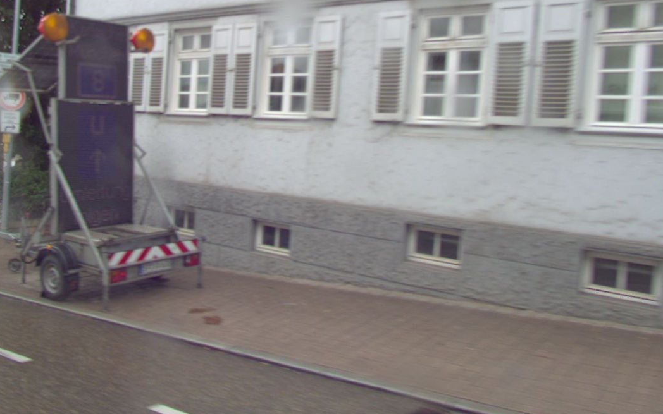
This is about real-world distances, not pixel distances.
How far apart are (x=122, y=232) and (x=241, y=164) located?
87.2 inches

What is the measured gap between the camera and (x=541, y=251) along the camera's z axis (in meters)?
7.41

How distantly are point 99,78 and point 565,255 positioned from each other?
5.90m

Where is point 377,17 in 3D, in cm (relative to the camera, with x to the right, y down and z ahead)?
(58, -239, 825)

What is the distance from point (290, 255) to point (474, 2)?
4114 mm

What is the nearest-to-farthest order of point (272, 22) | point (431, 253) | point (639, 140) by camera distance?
point (639, 140) < point (431, 253) < point (272, 22)

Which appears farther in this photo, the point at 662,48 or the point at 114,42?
the point at 114,42

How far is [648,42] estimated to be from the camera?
22.7ft

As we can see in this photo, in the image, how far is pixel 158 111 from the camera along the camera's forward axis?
34.1 ft

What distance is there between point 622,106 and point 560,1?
127 cm

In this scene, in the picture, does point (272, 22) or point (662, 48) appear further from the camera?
point (272, 22)

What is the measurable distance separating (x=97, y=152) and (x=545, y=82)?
5.45 meters

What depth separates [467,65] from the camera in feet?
25.9

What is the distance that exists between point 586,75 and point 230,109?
4813 mm

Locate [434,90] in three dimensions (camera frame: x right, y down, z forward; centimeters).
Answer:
(125, -142, 812)

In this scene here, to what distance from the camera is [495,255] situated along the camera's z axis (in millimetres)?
7658

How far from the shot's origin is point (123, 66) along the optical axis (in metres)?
8.12

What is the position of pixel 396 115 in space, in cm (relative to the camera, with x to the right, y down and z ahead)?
(80, -113, 819)

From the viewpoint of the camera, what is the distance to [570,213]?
287 inches

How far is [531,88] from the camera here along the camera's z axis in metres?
7.36

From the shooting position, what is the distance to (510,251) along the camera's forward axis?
300 inches

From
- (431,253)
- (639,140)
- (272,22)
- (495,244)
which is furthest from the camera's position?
(272,22)

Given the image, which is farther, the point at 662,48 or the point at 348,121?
the point at 348,121
